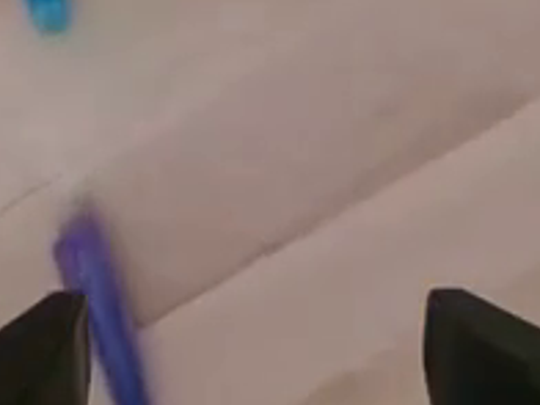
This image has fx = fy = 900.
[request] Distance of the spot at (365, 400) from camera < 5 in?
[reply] nope
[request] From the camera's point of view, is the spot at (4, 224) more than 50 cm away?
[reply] nope
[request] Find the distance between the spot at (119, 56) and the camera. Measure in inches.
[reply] It's about 8.5 in away.
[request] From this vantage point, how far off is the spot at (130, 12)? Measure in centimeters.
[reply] It's about 21.3 cm away.
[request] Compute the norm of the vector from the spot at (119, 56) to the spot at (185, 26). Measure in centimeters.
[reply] They're about 1.8 cm apart.
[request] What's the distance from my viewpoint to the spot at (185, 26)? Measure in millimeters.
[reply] That's 216 mm.
